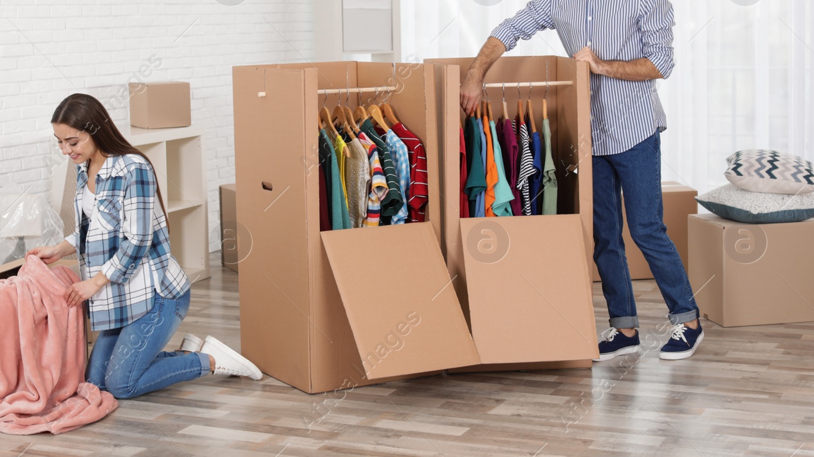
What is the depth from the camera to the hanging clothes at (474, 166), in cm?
326.4
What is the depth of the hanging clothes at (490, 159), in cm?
327.5
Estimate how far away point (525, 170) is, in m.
3.328
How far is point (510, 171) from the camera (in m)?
3.328
